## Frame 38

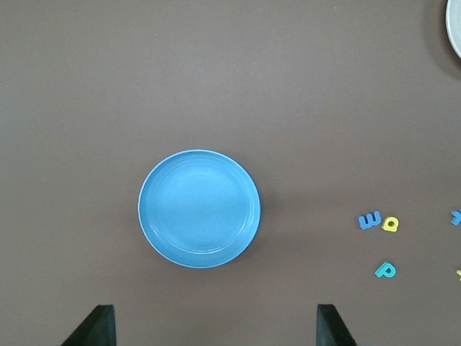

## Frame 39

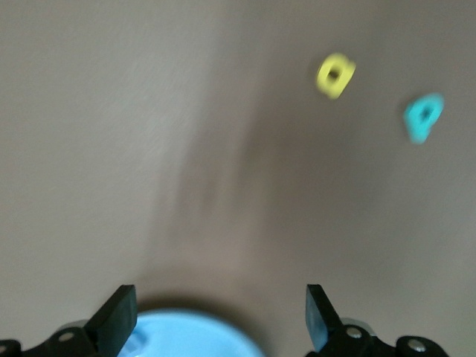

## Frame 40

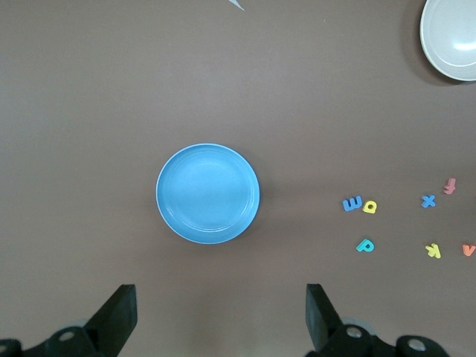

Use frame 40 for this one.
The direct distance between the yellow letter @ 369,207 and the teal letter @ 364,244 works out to 7.9 cm.
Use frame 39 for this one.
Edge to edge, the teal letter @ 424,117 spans 2.7 cm.
